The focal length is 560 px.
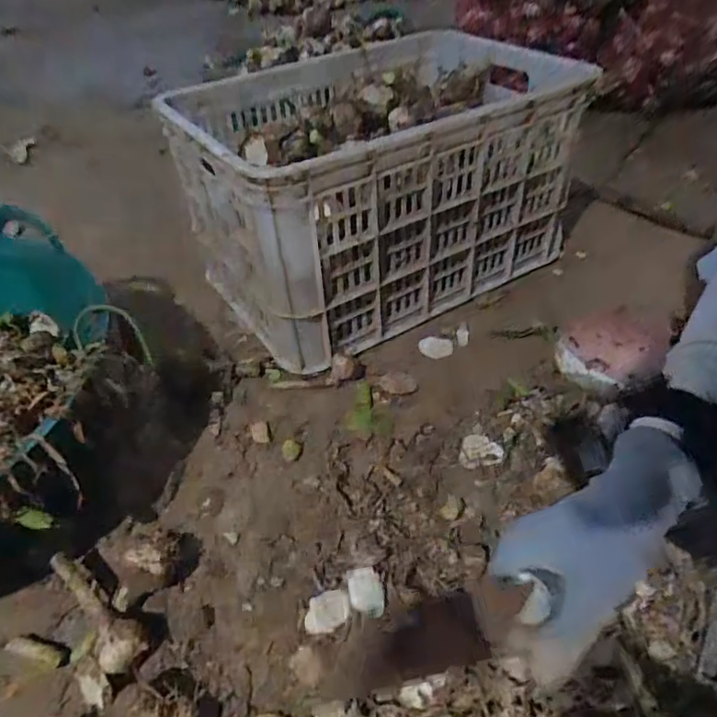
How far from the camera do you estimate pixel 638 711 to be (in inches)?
16.42

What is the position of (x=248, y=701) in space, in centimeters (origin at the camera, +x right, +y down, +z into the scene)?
(-9.3, 29.1, 47.5)

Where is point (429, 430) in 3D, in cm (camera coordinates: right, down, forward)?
(8.3, 8.4, 65.4)

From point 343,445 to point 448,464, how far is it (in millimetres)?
122

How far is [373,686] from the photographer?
469mm

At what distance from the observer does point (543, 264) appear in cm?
88.4

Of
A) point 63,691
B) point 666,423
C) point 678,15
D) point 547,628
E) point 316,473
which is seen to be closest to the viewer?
point 547,628

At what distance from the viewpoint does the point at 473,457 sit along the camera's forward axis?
0.631m

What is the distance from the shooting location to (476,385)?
27.80 inches

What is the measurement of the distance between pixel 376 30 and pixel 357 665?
99.8 centimetres

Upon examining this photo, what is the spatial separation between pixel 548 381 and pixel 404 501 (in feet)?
0.784

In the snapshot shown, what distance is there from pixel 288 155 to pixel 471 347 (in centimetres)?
34.8

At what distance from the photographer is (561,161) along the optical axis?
0.773m

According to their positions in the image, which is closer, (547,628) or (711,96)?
(547,628)

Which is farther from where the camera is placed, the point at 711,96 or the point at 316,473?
the point at 711,96

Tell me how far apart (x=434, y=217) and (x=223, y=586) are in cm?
48.3

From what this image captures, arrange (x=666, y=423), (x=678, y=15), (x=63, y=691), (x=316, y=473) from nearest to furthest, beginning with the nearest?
(x=666, y=423) → (x=63, y=691) → (x=316, y=473) → (x=678, y=15)

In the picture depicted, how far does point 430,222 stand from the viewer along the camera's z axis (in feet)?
2.302

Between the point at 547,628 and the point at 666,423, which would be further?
the point at 666,423

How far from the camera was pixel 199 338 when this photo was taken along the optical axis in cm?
79.0

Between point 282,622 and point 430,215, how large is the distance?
48.4 cm

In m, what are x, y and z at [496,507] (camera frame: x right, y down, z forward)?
(0.143, 0.155, 0.579)

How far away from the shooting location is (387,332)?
778mm
